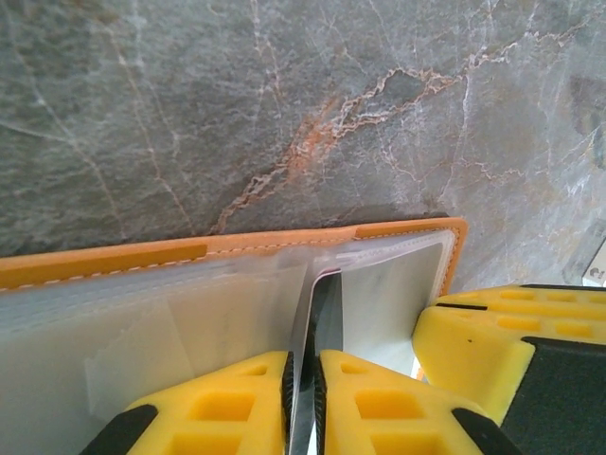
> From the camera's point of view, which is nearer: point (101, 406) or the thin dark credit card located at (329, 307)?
point (101, 406)
